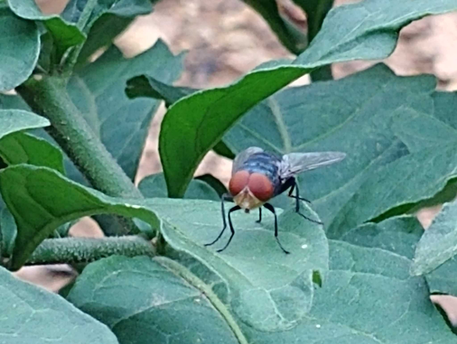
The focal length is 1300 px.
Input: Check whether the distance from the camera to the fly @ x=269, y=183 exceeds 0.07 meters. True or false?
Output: true
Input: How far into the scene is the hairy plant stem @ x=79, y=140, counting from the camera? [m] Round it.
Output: 0.12 meters
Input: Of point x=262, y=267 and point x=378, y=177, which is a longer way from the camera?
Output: point x=378, y=177
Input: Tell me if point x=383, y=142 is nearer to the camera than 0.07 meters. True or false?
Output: false
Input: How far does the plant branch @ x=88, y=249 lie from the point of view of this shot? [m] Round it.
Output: 0.11 meters
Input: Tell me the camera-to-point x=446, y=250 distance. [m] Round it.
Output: 0.09 meters
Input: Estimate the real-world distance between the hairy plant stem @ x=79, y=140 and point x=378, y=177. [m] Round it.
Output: 0.03 meters
